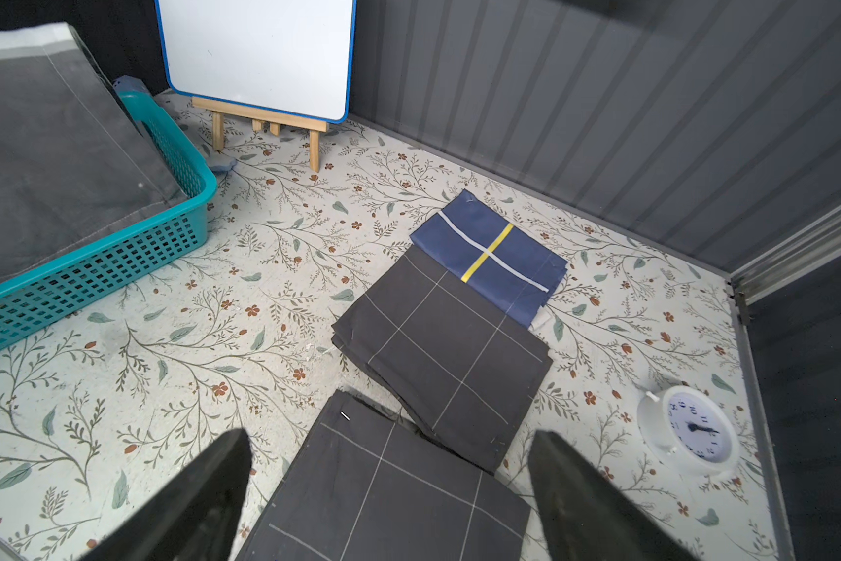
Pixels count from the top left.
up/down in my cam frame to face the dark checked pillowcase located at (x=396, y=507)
down
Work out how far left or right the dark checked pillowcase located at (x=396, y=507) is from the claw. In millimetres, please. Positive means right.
1
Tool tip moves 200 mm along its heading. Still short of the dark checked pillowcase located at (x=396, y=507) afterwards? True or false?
False.
